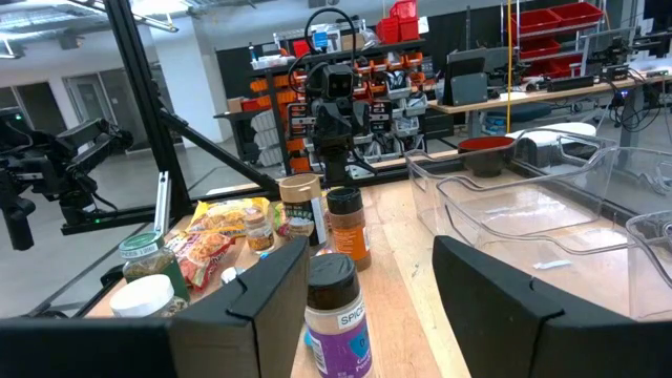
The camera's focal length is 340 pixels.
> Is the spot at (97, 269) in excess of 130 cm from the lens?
yes
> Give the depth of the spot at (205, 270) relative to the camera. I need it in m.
about 0.47 m
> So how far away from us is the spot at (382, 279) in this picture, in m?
about 0.42 m
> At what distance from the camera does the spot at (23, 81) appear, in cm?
about 467 cm
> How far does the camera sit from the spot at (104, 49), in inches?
about 182 in
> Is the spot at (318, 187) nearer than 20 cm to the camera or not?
no
